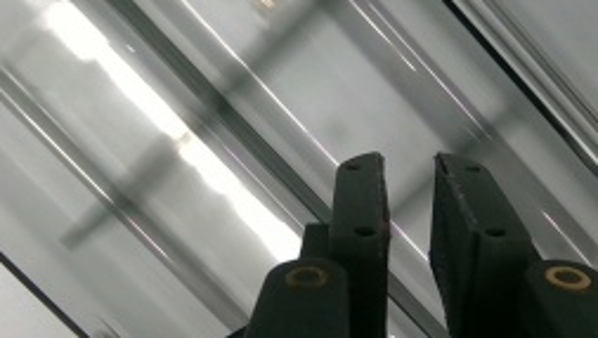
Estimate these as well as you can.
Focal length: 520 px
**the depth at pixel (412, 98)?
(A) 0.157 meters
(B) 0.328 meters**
(A)

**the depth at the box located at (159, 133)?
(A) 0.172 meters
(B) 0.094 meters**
(A)

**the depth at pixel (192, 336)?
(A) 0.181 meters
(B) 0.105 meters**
(A)

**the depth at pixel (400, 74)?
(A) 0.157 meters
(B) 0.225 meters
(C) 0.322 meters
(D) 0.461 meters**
(A)

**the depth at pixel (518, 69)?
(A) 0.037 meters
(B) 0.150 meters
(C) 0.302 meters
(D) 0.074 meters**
(B)

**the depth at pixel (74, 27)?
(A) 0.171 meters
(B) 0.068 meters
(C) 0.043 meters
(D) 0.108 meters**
(A)

